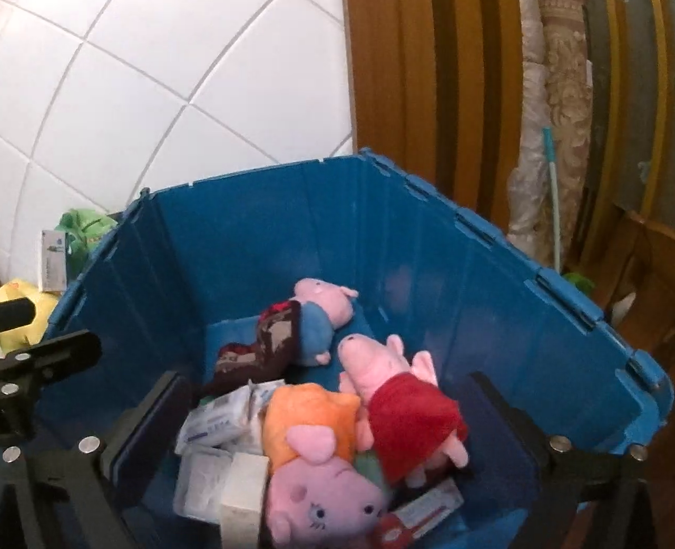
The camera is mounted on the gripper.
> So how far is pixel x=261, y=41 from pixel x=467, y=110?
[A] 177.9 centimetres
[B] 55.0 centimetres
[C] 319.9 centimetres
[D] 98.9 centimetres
B
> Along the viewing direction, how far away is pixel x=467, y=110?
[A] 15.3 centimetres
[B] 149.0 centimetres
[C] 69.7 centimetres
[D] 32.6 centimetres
C
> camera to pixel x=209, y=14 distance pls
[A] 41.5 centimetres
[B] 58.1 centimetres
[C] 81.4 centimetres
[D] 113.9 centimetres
B
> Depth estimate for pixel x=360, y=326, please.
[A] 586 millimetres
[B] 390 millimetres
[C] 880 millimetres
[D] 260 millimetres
A
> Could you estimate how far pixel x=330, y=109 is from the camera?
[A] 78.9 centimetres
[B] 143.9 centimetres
A
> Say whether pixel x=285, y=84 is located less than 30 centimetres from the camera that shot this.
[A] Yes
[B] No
B
